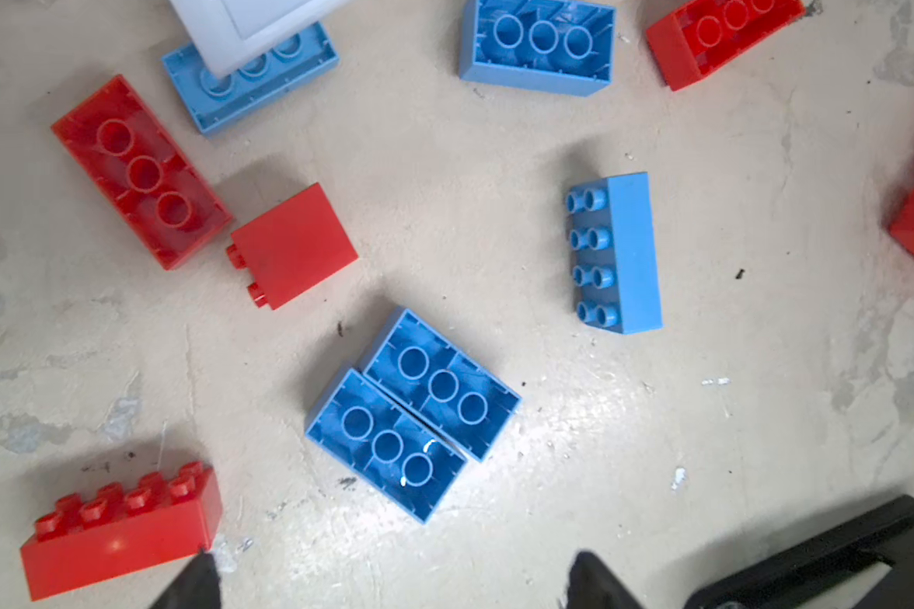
[INFO] the red lego @ (113, 135) width (real): 1.3 inches
[INFO] the red lego @ (113, 135) camera depth: 7.9 inches
[INFO] the blue brick @ (222, 100) observed depth: 8.4 inches
